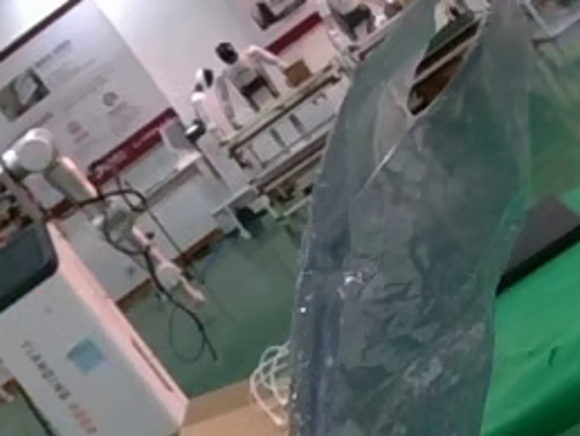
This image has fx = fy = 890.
How much more distant than point x=122, y=360 is point x=304, y=3?
The extra depth of point x=304, y=3 over point x=122, y=360 is 6.91 meters.
distance from camera to point x=70, y=428?
The z-distance from the camera to point x=70, y=428 is 2.35 meters.
Depth of point x=57, y=376 from the viewer?
The distance between the lens and point x=57, y=376 is 2.33 meters.
